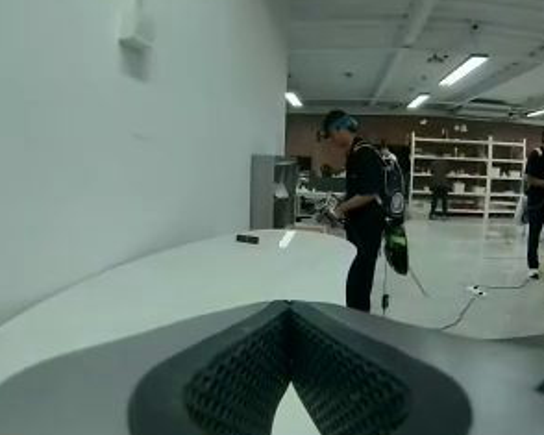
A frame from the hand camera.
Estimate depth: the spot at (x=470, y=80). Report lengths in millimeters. 3480 mm.
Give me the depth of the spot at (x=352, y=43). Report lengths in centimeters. 295.5 cm.
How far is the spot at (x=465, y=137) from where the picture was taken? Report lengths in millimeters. 3899 mm.
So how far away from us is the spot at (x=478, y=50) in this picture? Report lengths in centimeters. 257.8 cm.
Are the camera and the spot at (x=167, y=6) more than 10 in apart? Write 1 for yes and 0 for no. 1
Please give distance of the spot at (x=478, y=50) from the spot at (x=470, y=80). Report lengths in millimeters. 1075 mm.
